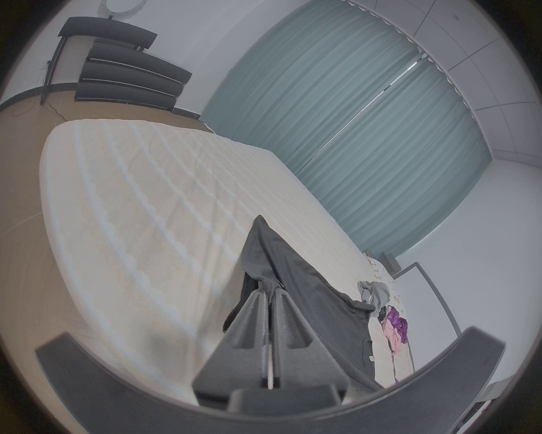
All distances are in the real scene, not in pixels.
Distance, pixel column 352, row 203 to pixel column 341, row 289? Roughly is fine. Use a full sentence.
The straight-line distance between pixel column 352, row 203 and pixel column 341, row 289 is 1327 mm.
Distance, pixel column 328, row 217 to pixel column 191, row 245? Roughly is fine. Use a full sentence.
The straight-line distance between pixel column 328, row 217 and pixel column 191, row 245 is 1165 mm.
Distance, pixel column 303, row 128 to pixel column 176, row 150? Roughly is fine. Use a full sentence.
The straight-line distance between pixel column 303, row 128 and pixel column 176, row 150 is 1530 mm.
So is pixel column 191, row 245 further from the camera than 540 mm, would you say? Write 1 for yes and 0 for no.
0
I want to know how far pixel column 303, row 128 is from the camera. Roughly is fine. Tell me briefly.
Pixel column 303, row 128 sits 1480 mm from the camera.
